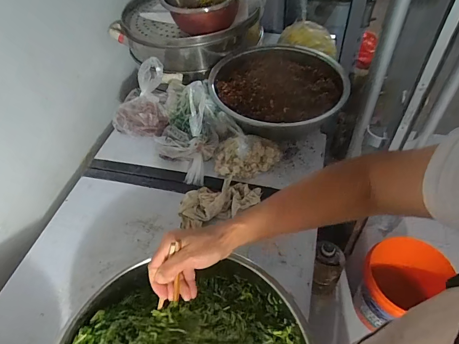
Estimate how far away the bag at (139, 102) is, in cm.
87.7
